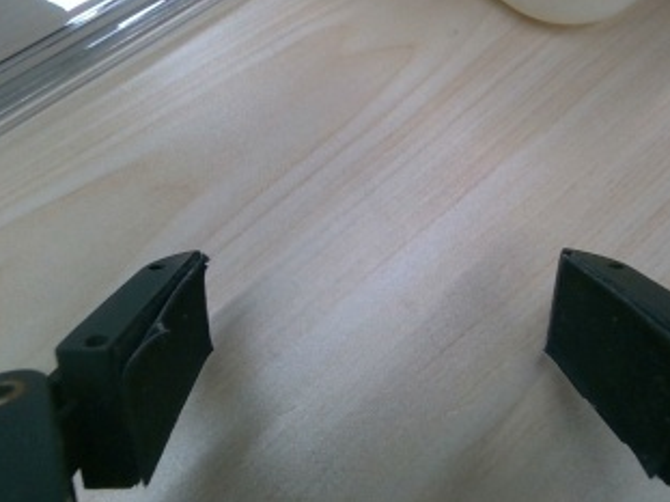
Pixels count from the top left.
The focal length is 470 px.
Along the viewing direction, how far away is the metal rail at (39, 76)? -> I'd say 14.3 centimeters.
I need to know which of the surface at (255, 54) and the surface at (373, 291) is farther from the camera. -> the surface at (255, 54)
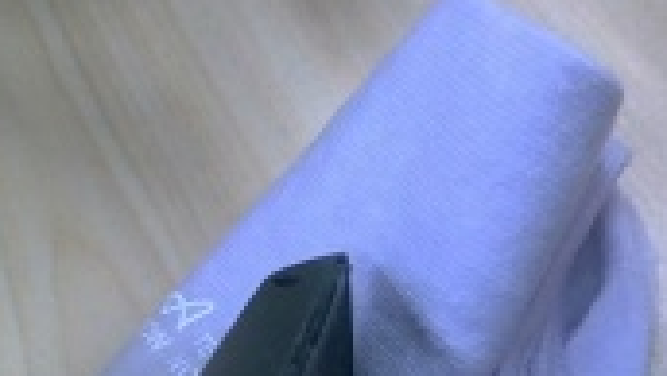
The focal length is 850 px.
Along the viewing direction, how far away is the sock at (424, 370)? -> I'd say 8.4 centimeters.
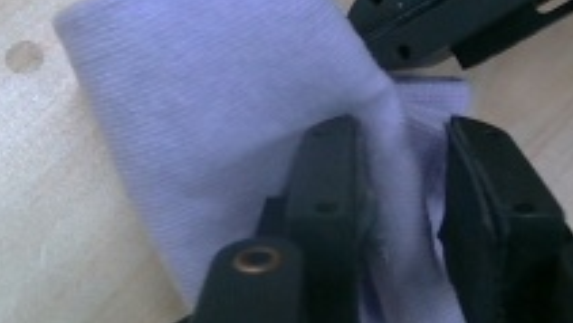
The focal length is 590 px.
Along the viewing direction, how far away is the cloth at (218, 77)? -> I'd say 7.9 centimeters.
